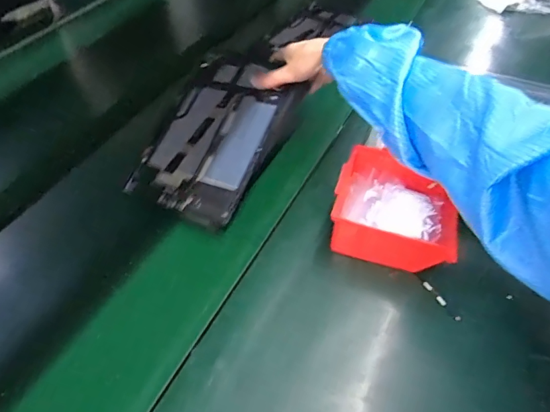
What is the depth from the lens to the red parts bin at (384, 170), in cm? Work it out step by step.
Opposite edges: (330, 212), (458, 212)
True span across the line of sight ~ 14.9 cm
Span in pixels = 458 - 330 = 128 px
Focal length ~ 430 px
Depth = focal length * true span / span in pixels = 430 * 14.9 / 128 = 50.1 cm
